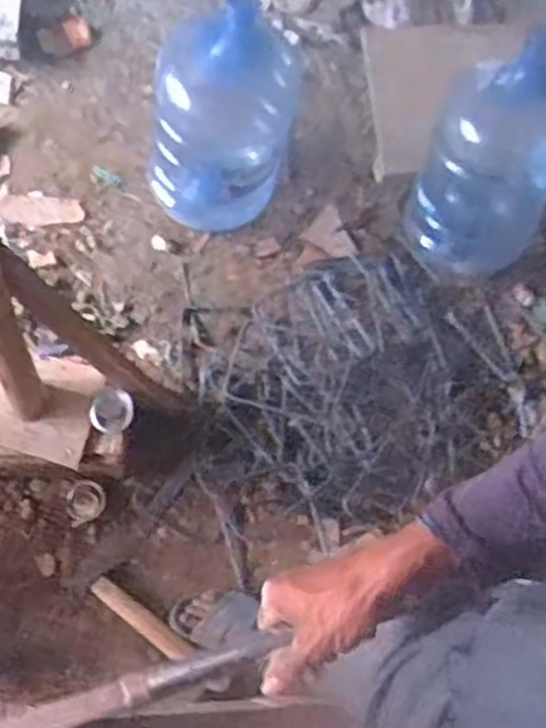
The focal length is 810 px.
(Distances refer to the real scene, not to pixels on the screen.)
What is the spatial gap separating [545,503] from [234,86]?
48.63 inches

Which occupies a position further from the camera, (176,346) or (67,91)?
(67,91)

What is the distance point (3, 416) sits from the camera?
1.495 metres

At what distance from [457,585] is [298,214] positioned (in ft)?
5.549

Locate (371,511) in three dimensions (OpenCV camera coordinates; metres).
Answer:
(0.203, 0.305, 1.678)

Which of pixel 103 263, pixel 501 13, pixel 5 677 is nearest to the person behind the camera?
pixel 5 677

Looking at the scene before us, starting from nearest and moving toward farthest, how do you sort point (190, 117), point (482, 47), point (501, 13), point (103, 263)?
point (190, 117) → point (103, 263) → point (482, 47) → point (501, 13)

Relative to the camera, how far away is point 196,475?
161.7 centimetres

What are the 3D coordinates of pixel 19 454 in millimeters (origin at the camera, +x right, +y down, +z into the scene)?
(-476, 169, 1483)

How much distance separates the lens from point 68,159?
6.240 feet

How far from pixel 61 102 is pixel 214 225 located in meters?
0.475

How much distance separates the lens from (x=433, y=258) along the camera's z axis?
1955 mm

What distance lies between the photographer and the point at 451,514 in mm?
558

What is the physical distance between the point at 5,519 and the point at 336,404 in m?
0.720

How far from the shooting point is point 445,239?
1.929 m

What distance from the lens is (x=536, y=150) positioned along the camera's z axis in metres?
1.840

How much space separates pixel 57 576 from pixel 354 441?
66.6cm

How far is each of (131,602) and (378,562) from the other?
103.7cm

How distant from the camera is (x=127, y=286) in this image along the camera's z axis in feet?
5.978

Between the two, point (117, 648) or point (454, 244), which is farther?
point (454, 244)

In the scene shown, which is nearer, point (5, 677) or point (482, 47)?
point (5, 677)

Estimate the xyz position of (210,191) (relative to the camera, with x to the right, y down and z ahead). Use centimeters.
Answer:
(-14.0, -37.4, 183.9)

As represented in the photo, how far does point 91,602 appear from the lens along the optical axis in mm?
1515
